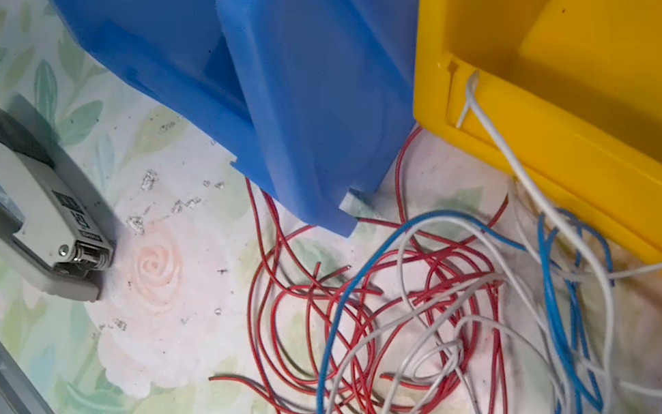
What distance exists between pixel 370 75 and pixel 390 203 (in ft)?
0.206

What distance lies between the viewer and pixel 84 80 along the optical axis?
333 mm

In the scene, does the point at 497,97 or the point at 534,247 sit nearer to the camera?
the point at 497,97

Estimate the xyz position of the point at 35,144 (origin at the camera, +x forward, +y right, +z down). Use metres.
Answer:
(0.336, -0.184, -0.033)

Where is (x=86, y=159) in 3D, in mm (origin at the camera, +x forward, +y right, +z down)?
(318, -147, -23)

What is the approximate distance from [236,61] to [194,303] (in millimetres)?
158

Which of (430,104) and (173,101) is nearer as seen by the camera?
(430,104)

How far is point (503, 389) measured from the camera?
0.163 meters

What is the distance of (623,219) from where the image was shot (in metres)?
0.132

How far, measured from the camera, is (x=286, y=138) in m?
0.140

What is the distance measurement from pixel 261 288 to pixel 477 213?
0.112 m

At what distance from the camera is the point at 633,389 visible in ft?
0.472

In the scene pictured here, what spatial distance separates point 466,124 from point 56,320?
27.4cm

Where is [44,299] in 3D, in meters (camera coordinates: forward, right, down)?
(0.314, -0.177, 0.057)

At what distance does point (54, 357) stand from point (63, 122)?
0.139m

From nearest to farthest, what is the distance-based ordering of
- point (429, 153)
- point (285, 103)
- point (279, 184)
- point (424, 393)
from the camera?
point (285, 103), point (279, 184), point (424, 393), point (429, 153)

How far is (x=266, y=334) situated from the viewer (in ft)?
0.747

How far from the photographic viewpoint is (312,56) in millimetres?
136

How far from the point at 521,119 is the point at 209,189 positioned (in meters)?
0.172

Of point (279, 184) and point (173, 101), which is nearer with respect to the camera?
point (279, 184)

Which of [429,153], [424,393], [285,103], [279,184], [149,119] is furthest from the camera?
[149,119]

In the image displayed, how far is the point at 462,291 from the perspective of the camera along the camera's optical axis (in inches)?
7.18

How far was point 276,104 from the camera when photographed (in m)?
0.132
